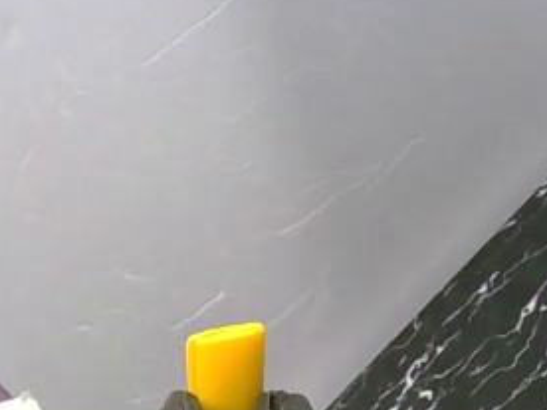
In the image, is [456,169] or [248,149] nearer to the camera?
[248,149]

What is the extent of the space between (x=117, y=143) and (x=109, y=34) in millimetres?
85

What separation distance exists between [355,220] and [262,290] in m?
0.11

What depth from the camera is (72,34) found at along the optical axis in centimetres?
69.4

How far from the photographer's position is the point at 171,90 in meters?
0.72

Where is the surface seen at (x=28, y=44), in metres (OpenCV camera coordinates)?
(-0.189, -0.122, 0.684)

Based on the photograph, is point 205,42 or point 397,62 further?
point 397,62

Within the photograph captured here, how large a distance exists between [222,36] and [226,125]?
0.07 meters

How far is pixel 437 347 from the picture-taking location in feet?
2.41

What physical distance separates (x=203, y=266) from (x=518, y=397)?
29.0cm

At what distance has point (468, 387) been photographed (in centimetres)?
67.0

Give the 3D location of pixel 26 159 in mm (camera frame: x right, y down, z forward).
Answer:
(-196, -35, 693)

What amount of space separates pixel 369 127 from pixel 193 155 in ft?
0.54

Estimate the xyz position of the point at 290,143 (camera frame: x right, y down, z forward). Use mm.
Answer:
(15, -52, 766)

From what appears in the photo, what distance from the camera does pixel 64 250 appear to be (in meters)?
0.71

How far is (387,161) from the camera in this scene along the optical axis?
80.0 cm

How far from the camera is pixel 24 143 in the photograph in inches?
27.25

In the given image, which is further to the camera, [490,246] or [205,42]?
[490,246]

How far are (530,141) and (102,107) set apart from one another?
411 millimetres

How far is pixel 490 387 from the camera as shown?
653mm

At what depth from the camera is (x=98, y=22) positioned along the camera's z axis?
699mm
